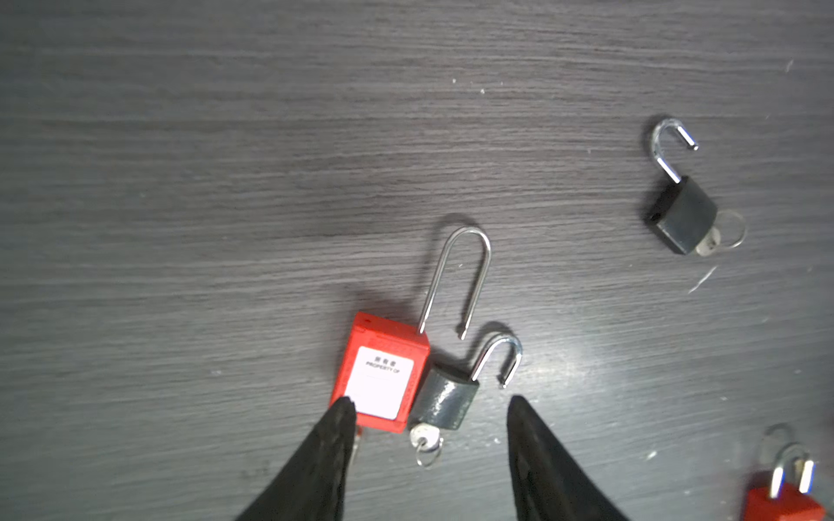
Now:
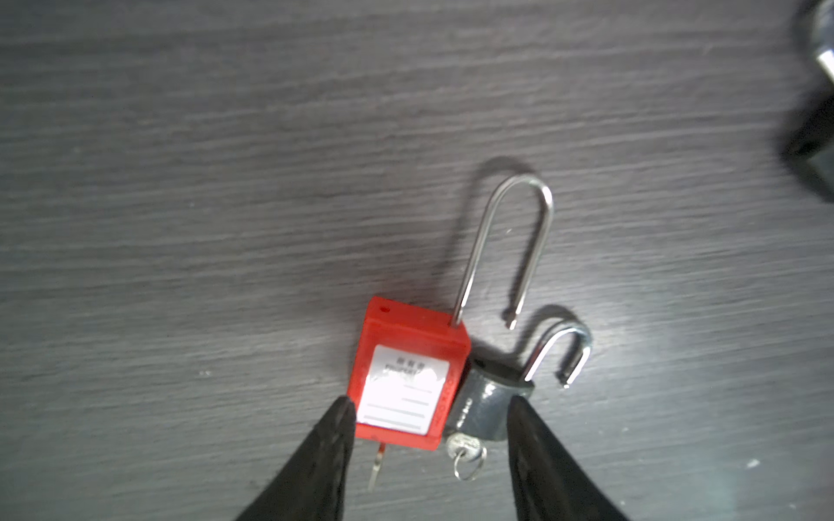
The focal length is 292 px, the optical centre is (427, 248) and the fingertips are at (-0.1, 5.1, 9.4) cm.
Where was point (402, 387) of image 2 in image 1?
[377, 383]
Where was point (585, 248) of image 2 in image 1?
[515, 279]
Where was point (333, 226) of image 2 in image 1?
[331, 257]
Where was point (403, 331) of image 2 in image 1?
[380, 338]
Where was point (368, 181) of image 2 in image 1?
[359, 226]
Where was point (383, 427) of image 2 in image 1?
[360, 412]
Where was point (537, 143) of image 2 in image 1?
[480, 205]
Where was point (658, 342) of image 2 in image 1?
[572, 353]
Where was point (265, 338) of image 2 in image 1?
[270, 343]
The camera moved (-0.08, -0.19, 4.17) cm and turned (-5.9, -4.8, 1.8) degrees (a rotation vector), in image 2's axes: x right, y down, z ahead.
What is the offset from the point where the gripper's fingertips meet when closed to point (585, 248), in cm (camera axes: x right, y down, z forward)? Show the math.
Match in image 1: (515, 279)
Lens distortion: small
Without the rotation = (515, 279) rotated by (5.9, 4.8, -1.8) degrees = (542, 246)
Shift in x = 542 - 585 = -43 px
Pixels from centre = 542 - 427 = 115 px
Depth = (focal length * move right - pixels from centre * move ahead) / shift = (292 * (-0.08) - 115 * 4.17) / (-43) = (-23.36 - 479.55) / (-43) = -502.91 / (-43) = 11.7 cm
Right of the camera = (x - centre x) * depth / focal length = (585 - 427) * 11.7 / 292 = 6.3 cm
Down from the camera = (y - centre y) * depth / focal length = (248 - 248) * 11.7 / 292 = 0.0 cm
From the fingertips = (right, down, depth) - fingertips = (6.3, 0.0, 11.7) - (-0.1, 5.1, 9.4) = (6.4, -5.1, 2.3) cm
Is that point where the fingertips would close? no
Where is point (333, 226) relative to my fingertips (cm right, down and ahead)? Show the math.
Match in image 1: (331, 257)
Lens distortion: small
Without the rotation = (331, 257) rotated by (5.9, 4.8, -1.8) degrees = (357, 230)
Shift in x = 357 - 333 = 24 px
Pixels from centre = 357 - 427 = -70 px
Depth = (focal length * move right - pixels from centre * move ahead) / shift = (292 * (-0.08) - (-70) * 4.17) / 24 = (-23.36 - (-291.9)) / 24 = 268.54 / 24 = 11.2 cm
Right of the camera = (x - centre x) * depth / focal length = (333 - 427) * 11.2 / 292 = -3.6 cm
Down from the camera = (y - centre y) * depth / focal length = (226 - 248) * 11.2 / 292 = -0.8 cm
From the fingertips = (right, down, depth) - fingertips = (-3.6, -0.8, 11.2) - (-0.1, 5.1, 9.4) = (-3.5, -5.9, 1.8) cm
Is that point where the fingertips would close? no
